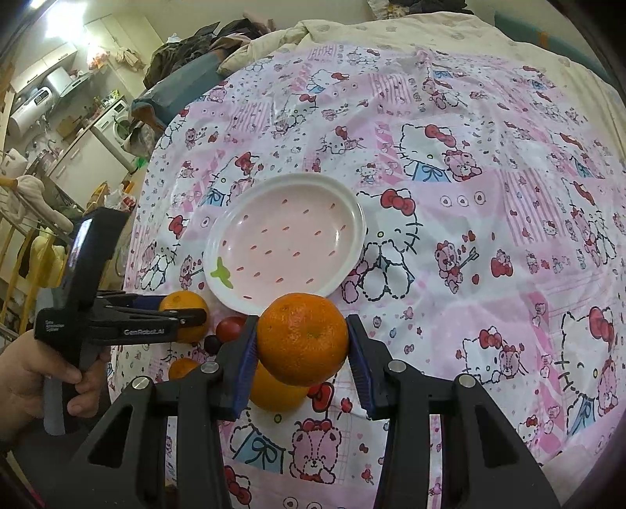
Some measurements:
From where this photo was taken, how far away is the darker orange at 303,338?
around 9 centimetres
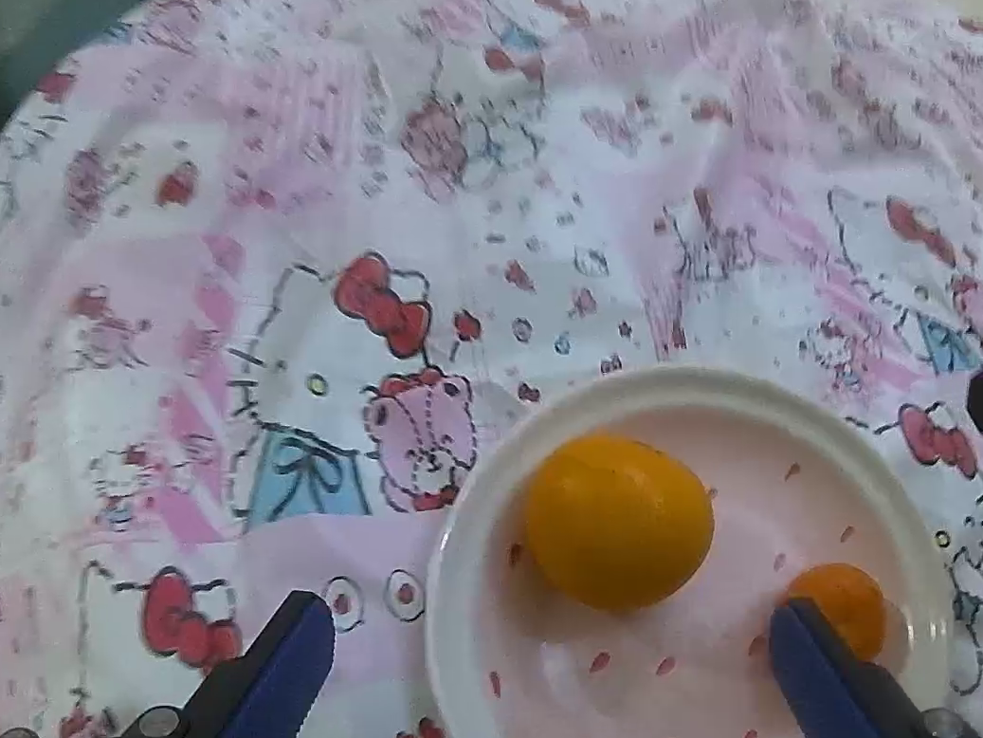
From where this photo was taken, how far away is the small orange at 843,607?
around 18 centimetres
